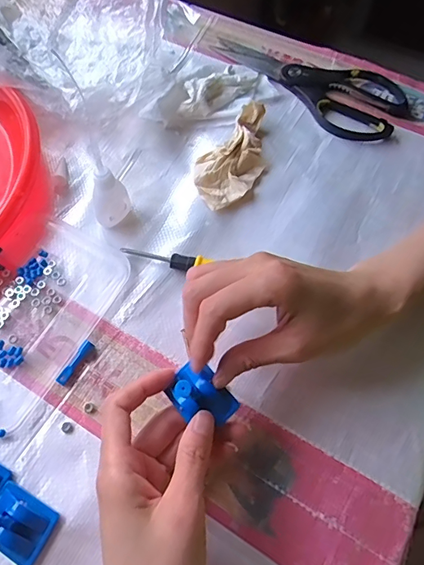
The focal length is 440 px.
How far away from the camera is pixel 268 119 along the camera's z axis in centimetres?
45.7

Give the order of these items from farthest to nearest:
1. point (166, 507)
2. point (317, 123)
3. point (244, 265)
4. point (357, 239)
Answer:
1. point (317, 123)
2. point (357, 239)
3. point (244, 265)
4. point (166, 507)

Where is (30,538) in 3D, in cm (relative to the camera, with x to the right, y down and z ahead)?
(-11.4, 16.0, 28.6)

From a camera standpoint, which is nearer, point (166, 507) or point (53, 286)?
point (166, 507)

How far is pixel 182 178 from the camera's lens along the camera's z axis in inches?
16.54

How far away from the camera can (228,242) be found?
39.1 cm

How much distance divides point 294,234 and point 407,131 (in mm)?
181

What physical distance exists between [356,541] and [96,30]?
0.49 meters

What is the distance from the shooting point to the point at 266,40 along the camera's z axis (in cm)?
51.7

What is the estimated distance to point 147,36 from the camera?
422mm

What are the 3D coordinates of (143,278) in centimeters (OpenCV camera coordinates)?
(-5.9, -0.5, 37.6)

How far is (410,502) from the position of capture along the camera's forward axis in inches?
12.37

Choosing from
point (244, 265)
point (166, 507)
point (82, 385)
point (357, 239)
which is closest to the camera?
point (166, 507)

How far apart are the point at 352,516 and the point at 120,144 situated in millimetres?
370

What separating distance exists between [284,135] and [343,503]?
1.077 feet

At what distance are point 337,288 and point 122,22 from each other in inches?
13.56

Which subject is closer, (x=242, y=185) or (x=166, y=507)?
(x=166, y=507)

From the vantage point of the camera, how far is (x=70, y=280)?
1.220ft

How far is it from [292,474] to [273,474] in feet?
0.04

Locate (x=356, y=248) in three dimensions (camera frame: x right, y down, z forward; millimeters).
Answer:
(125, -31, 396)

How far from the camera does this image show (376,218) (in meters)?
0.41

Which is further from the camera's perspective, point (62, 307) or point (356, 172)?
point (356, 172)

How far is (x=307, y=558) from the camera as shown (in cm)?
29.7
